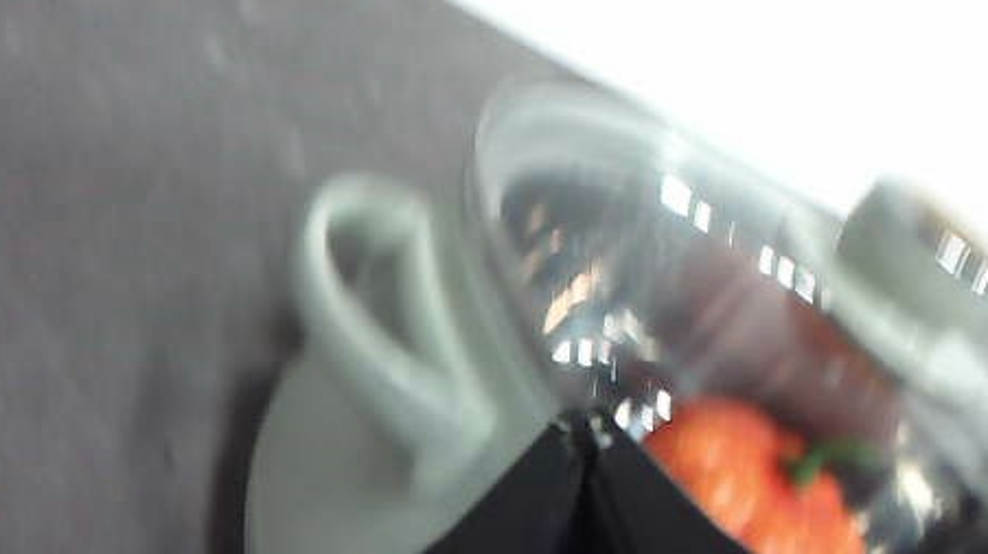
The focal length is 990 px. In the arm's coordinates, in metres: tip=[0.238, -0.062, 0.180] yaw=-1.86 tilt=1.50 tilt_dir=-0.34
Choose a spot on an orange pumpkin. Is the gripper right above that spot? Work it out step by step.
Orange pumpkin: pixel (765, 489)
Going straight down, the gripper lands: below the picture
Error right in the picture ~ 0.108 m
Error up in the picture ~ 0.127 m
Picture right, in the arm's axes = (cos(yaw), sin(yaw)) = (cos(-1.86), sin(-1.86)) = (-0.285, -0.958)
Picture up, in the arm's axes = (-sin(yaw), cos(yaw)) = (0.958, -0.285)
Move = error right * picture right + error up * picture up = 0.108 * (-0.285, -0.958) + 0.127 * (0.958, -0.285) = (0.091, -0.140) m
New position = tip + move = (0.238, -0.062) + (0.091, -0.140) = (0.329, -0.202) m
Distance to move = sqrt(0.091**2 + (-0.140)**2) = 0.167 m
Lined up (within 0.02 m)? 0.167 >= 0.02, so no
